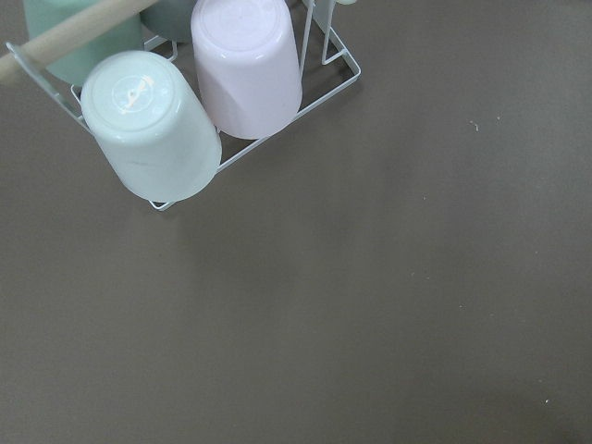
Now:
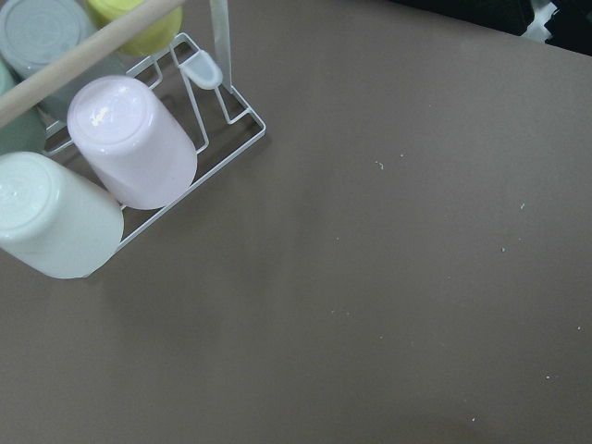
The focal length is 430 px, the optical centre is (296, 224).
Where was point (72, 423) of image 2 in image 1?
[138, 358]
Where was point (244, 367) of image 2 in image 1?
[317, 321]
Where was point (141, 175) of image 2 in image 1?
[258, 94]
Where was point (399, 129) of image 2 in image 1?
[498, 90]
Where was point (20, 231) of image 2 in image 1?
[138, 136]
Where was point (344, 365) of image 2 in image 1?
[419, 331]
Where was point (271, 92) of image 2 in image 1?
[368, 35]
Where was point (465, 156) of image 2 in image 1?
[565, 126]
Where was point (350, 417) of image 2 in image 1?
[420, 384]
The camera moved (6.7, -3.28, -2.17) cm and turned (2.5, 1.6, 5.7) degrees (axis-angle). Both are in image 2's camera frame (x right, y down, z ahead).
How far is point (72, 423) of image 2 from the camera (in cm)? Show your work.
Match in image 1: (138, 358)
Lens distortion: small
With the camera's turn undone = (138, 358) rotated by (-2.5, -1.6, -5.7) degrees = (137, 397)
Parallax in x = 137 - 72 = 65 px
Pixels from centre = 137 - 296 = -159 px
Depth = (focal length × move right - pixels from centre × move ahead) / parallax = (430 × 6.7 - (-159) × (-2.17)) / 65 = (2881 - 345.03) / 65 = 2535.97 / 65 = 39.0 cm
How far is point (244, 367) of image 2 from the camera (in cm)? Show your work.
Match in image 1: (317, 321)
Lens distortion: small
With the camera's turn undone = (317, 321) rotated by (-2.5, -1.6, -5.7) degrees = (316, 339)
Parallax in x = 316 - 244 = 72 px
Pixels from centre = 316 - 296 = 20 px
Depth = (focal length × move right - pixels from centre × move ahead) / parallax = (430 × 6.7 - 20 × (-2.17)) / 72 = (2881 - (-43.4)) / 72 = 2924.4 / 72 = 40.6 cm
